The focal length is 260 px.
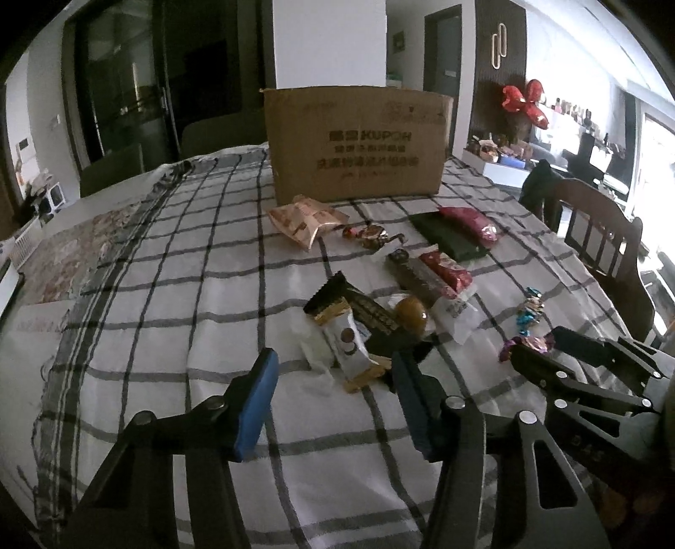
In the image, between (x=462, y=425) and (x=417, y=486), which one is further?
(x=417, y=486)

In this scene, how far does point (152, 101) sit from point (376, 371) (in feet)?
6.093

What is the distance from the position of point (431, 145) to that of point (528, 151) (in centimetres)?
258.4

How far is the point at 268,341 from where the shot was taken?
0.566 feet

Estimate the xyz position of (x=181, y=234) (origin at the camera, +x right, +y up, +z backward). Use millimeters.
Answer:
(-194, 67, -284)

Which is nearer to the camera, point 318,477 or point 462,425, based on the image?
point 462,425

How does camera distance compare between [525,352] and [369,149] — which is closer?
[525,352]

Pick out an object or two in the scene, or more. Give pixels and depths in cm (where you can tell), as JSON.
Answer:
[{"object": "checked tablecloth", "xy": [177, 304], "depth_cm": 19.7}, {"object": "dark bar", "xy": [367, 312], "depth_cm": 17.1}, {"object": "brown cardboard box", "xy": [356, 142], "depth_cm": 26.5}, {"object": "white snack bar", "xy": [348, 340], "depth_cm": 15.3}, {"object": "floral mat", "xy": [72, 253]}]

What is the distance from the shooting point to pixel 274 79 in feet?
3.299

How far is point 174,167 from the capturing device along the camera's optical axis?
0.546m

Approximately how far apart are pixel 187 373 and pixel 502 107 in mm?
2945

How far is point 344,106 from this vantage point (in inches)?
9.14

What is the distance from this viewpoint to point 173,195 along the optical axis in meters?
0.392

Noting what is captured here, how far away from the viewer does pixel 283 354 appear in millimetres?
164

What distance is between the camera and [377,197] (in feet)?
1.073

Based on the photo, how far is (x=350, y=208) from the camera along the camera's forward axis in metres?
0.308

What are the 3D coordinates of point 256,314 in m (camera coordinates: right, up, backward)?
(-0.059, -0.021, -0.190)

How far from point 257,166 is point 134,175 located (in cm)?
55.1
